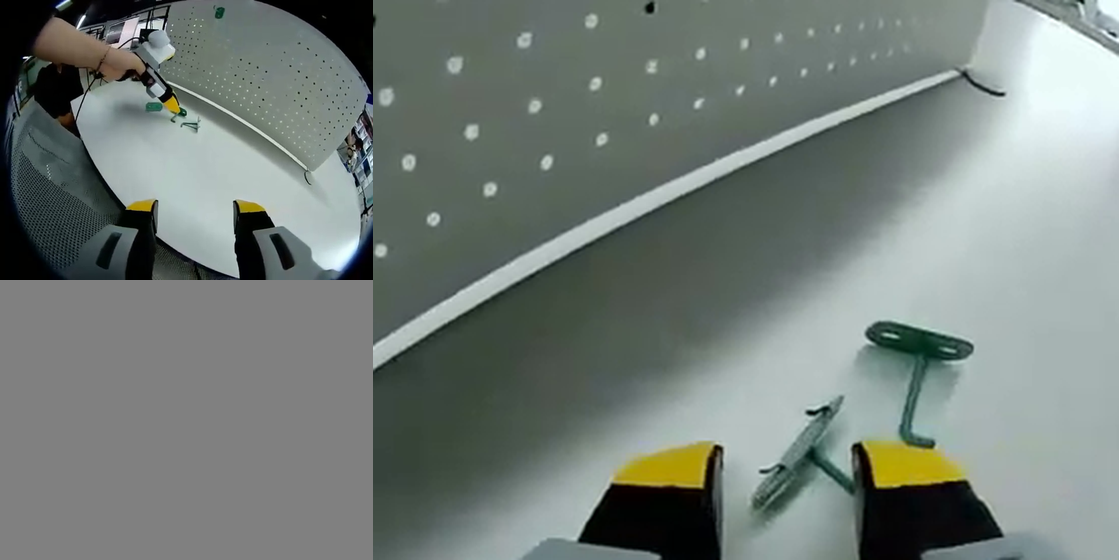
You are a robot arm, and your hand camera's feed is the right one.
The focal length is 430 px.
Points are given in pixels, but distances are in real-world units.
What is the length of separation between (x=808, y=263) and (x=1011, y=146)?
0.245m

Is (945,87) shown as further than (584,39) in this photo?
Yes

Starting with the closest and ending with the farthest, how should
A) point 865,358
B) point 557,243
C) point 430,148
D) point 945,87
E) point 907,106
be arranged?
point 430,148 → point 865,358 → point 557,243 → point 907,106 → point 945,87

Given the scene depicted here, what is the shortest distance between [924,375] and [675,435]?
101 millimetres

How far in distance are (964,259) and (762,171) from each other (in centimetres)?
12.5

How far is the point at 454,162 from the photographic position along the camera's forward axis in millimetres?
123

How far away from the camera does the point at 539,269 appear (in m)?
0.182

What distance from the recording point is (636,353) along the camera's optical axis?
16.2 cm

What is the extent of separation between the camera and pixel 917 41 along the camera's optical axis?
0.293 metres

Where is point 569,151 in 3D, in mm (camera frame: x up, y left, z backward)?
(51, 72, -158)

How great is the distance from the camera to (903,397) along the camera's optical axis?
15.6 centimetres

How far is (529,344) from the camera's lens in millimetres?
158

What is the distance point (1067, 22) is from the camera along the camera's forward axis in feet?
6.493

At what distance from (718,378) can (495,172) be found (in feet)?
0.377

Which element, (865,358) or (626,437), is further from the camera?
(865,358)

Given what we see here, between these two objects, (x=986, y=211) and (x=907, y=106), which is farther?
(x=907, y=106)

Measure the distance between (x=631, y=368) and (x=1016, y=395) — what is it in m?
0.163

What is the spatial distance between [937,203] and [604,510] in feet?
0.775

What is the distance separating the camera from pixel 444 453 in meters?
0.123

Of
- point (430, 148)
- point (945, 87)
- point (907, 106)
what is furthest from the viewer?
point (945, 87)

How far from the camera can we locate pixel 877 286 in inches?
7.57

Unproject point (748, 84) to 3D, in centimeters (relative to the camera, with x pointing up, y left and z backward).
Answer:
(10.0, 0.0, -20.3)

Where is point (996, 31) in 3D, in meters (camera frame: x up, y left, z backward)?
(0.483, -0.486, -0.628)
